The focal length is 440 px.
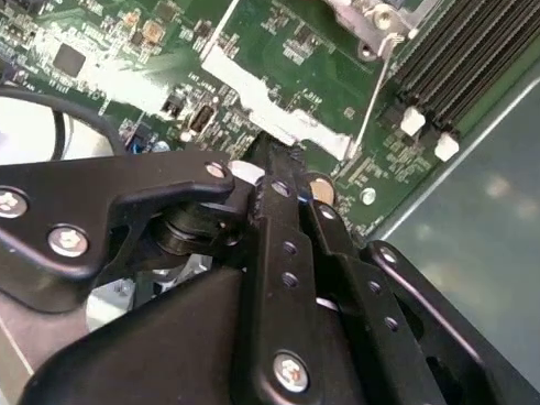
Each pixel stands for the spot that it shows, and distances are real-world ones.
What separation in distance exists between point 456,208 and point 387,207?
0.037 metres

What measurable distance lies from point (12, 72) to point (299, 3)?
12.4 cm

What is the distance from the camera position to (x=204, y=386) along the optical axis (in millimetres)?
65

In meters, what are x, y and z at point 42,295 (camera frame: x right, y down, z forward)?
(-0.036, 0.015, 0.066)

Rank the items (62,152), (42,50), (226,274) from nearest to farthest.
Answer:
(226,274), (42,50), (62,152)

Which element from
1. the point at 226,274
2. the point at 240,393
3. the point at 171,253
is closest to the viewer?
the point at 240,393

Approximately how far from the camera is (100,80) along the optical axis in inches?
7.10

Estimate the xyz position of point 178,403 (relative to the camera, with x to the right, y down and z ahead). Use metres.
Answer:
(-0.013, 0.028, 0.061)

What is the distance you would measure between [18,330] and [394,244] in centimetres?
18.0

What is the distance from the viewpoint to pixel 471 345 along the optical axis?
0.343 ft

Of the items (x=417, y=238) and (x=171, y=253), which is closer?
(x=171, y=253)

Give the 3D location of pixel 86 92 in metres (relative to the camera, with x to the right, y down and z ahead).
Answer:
(-0.080, -0.047, 0.182)

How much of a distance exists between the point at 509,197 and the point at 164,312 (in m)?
0.148

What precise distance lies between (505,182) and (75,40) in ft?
0.600

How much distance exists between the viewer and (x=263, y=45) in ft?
0.588

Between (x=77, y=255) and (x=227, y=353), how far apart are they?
0.096 ft

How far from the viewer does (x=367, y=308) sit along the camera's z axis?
9.1 cm

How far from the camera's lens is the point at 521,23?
181 mm

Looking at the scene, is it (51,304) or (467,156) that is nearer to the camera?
(51,304)

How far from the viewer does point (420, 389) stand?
0.077m

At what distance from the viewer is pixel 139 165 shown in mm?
100

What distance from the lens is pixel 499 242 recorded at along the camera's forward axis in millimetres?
165
